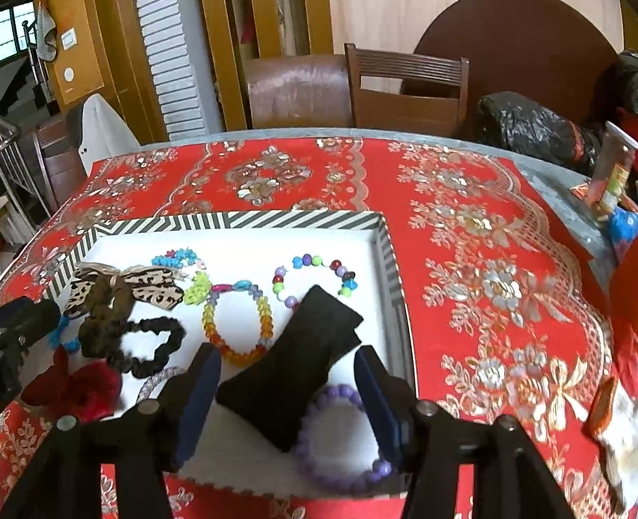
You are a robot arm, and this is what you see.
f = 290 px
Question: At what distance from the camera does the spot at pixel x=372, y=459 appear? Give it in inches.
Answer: 5.7 inches.

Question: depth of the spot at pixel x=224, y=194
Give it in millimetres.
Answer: 369 millimetres.

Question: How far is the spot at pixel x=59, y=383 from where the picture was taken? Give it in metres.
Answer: 0.146 metres.

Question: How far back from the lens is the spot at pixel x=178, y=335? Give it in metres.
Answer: 0.203 metres.

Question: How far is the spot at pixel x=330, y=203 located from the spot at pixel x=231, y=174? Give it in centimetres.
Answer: 16.9 centimetres.

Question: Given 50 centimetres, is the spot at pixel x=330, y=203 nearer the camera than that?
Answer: Yes.

